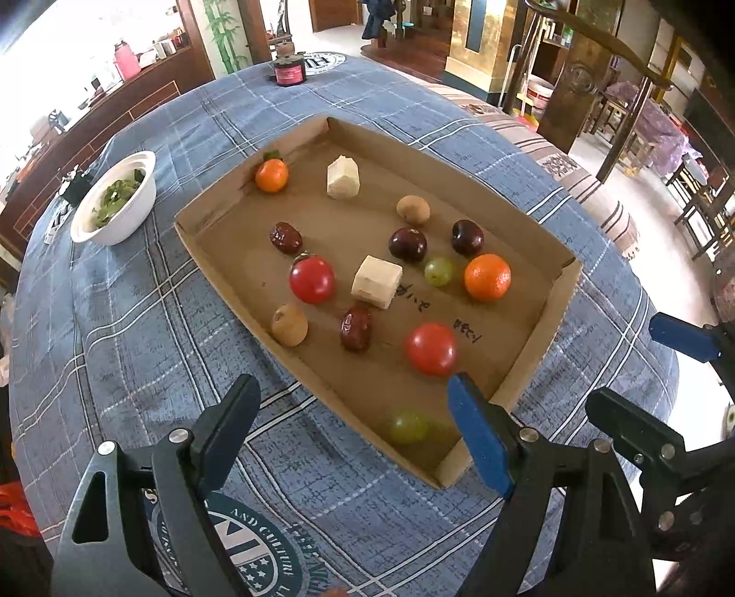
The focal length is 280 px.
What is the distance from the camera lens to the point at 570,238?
0.720ft

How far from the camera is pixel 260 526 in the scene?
14.6cm

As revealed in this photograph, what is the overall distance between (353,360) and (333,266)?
7.8cm

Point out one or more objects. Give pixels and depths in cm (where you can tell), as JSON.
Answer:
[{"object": "bowl", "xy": [115, 202]}, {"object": "cardboard tray", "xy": [528, 368], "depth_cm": 15.3}]

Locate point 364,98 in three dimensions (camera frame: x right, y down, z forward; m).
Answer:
(0.017, -0.307, 0.350)

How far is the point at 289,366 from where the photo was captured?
160mm

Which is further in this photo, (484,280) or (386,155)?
(386,155)

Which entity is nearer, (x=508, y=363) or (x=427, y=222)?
(x=508, y=363)

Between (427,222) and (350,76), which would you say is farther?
(350,76)

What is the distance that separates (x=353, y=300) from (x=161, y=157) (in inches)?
15.94

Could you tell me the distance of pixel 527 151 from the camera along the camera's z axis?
1.660ft

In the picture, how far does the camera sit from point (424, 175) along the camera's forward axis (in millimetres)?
249

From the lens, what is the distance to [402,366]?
19.0 cm

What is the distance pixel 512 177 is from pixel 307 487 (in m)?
0.351

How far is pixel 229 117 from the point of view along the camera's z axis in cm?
36.2

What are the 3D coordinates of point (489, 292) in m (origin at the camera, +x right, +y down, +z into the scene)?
(0.097, -0.006, 0.185)

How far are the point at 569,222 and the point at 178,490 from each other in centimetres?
35.2

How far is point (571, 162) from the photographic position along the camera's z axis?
0.512 metres
